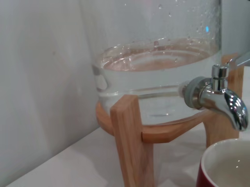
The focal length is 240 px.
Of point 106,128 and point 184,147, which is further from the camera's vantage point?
point 184,147

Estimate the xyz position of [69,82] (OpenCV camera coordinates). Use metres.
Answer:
(-0.089, -0.020, 0.403)

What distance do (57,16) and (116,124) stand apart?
0.758ft

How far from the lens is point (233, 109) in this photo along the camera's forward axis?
20.1 centimetres

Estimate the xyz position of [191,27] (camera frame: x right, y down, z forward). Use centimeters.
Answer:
(6.0, -5.9, 20.9)

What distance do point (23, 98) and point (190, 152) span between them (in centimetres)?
25.8

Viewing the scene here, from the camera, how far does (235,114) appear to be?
0.200 m

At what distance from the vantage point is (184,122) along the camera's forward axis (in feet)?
0.794

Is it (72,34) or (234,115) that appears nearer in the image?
(234,115)

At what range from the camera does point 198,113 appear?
0.246 m

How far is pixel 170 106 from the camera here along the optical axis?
234mm

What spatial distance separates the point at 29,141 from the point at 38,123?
29 millimetres

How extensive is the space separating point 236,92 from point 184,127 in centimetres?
10.6

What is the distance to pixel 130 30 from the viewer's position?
212 mm

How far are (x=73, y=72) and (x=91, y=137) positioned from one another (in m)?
0.120

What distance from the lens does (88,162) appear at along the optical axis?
367mm

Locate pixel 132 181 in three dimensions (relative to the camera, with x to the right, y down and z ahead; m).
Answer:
(0.010, 0.085, 0.232)

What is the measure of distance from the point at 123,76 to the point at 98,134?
0.224 metres

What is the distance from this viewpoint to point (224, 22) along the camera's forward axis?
0.679 metres

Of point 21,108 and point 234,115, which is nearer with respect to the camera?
point 234,115

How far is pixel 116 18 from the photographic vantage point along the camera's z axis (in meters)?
0.214
